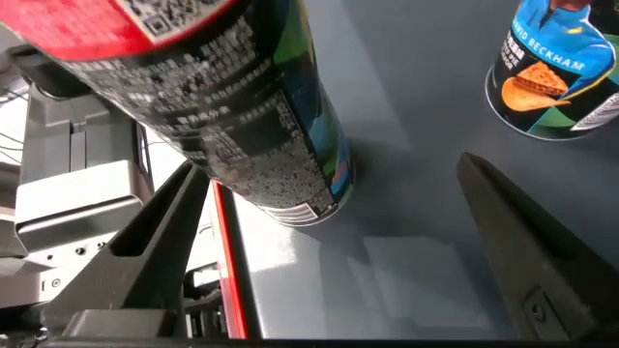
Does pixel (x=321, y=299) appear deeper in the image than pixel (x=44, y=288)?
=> no
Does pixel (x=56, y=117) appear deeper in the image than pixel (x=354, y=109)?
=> yes
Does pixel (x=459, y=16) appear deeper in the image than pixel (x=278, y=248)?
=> yes
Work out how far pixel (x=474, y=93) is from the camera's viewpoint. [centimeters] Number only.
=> 19.7
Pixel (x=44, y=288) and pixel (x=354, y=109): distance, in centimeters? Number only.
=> 38.7
